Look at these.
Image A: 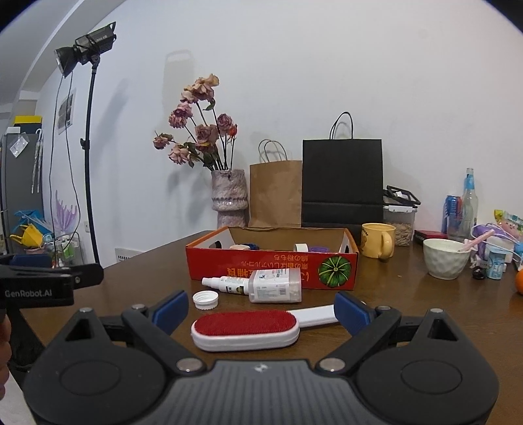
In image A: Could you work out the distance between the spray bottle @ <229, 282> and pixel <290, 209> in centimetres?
44.7 centimetres
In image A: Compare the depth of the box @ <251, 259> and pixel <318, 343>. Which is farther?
The box @ <251, 259>
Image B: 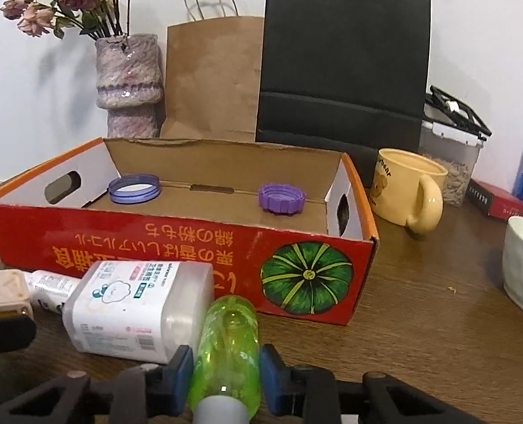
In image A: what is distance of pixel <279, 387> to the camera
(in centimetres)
4.9 centimetres
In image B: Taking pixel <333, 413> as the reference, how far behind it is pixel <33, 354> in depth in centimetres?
10.3 centimetres
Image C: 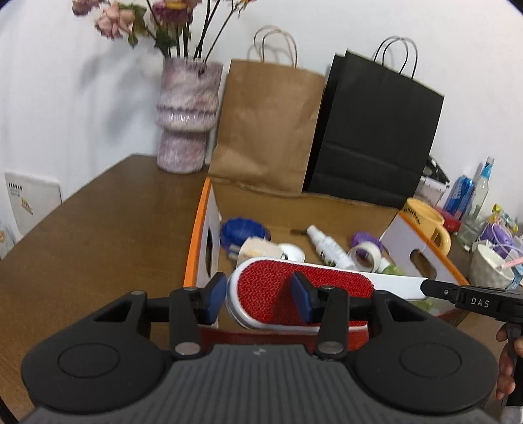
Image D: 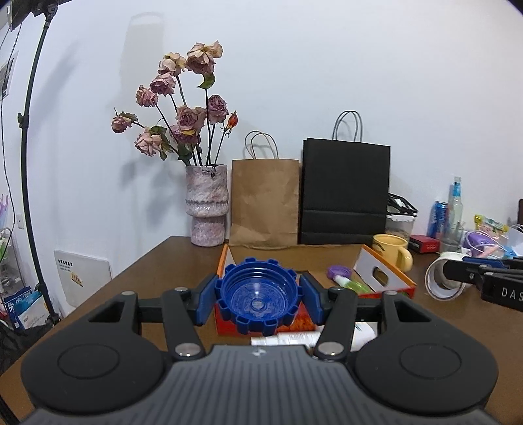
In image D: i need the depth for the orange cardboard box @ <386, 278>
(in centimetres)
43.2 centimetres
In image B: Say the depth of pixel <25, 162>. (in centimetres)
87.0 centimetres
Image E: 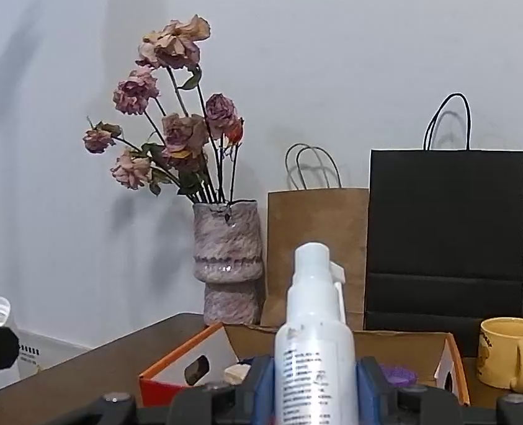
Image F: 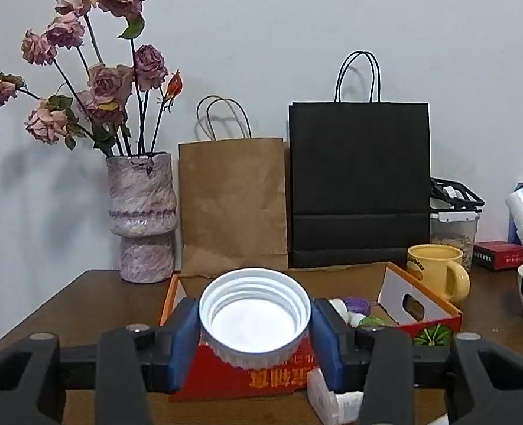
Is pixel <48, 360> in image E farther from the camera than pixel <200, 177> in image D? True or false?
True
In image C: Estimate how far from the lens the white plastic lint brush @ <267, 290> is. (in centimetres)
14.5 centimetres
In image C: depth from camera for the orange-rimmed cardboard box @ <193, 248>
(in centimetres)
18.9 centimetres
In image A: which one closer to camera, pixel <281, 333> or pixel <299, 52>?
Pixel <281, 333>
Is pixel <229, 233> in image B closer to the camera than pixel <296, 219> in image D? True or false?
True
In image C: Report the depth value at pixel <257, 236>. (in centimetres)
30.8 centimetres
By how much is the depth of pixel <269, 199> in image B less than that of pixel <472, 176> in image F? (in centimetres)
48.9 centimetres
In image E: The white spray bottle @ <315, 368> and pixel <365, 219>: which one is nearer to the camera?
The white spray bottle @ <315, 368>
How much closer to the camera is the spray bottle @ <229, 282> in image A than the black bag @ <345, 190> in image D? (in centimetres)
22.9 centimetres
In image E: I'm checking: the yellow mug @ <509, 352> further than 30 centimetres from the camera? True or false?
True
